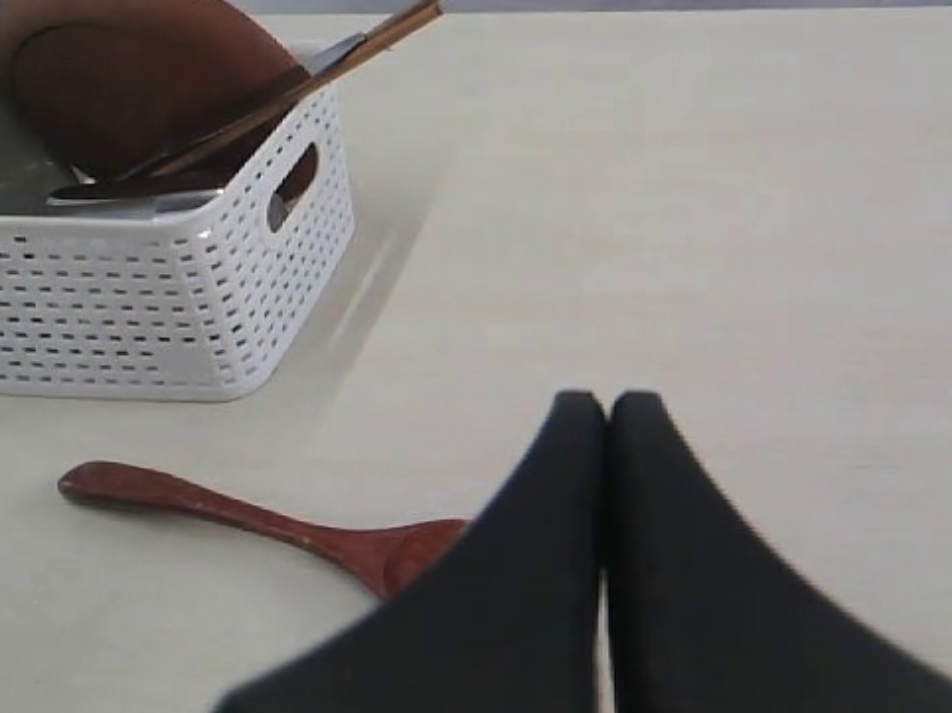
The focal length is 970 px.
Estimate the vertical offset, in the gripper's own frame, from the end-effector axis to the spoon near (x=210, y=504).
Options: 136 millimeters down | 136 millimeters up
136 millimeters down
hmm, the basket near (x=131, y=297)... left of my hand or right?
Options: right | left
left
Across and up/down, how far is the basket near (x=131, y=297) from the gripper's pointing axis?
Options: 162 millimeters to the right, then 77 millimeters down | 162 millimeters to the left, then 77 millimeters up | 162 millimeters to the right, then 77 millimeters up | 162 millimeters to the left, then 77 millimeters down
162 millimeters to the left, then 77 millimeters down
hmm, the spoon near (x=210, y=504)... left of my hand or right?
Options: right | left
left
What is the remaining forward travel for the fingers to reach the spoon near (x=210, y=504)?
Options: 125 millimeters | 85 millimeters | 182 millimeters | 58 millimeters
182 millimeters
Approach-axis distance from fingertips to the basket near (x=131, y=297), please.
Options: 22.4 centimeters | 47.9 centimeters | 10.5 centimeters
22.4 centimeters
